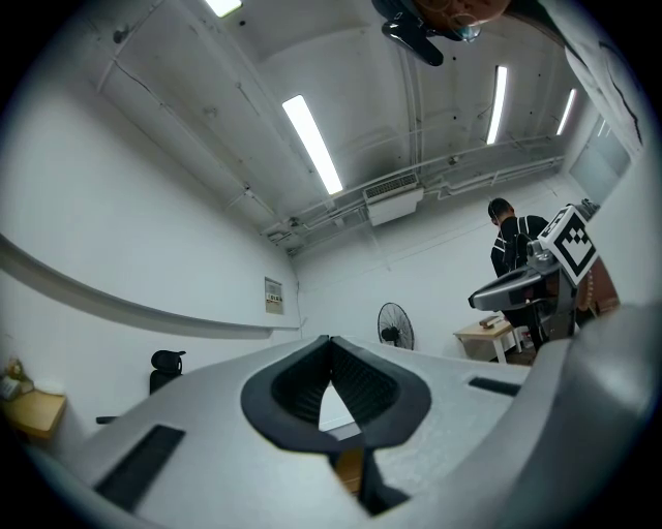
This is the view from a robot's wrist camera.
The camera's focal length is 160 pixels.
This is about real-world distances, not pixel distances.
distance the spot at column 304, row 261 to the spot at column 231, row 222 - 165 cm
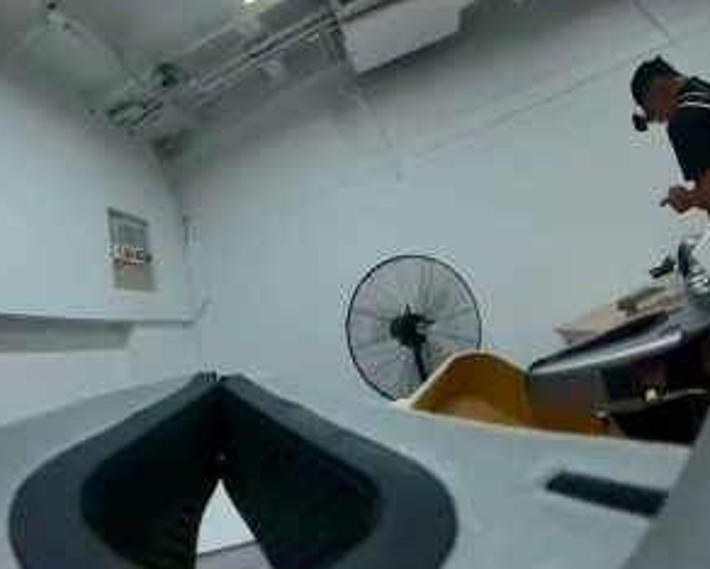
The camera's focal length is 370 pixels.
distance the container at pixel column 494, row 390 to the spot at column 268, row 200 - 269 cm
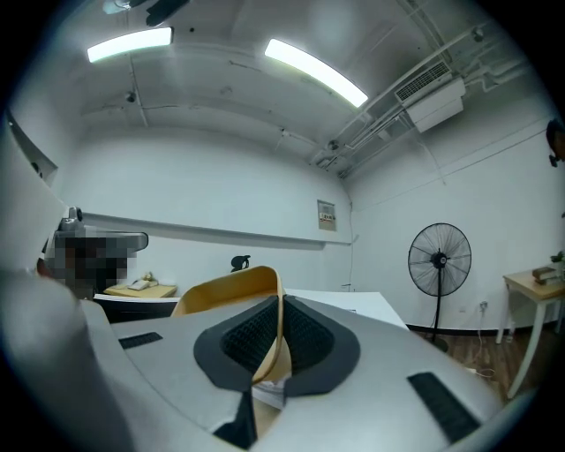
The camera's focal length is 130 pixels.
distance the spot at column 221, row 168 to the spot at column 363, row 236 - 270 cm
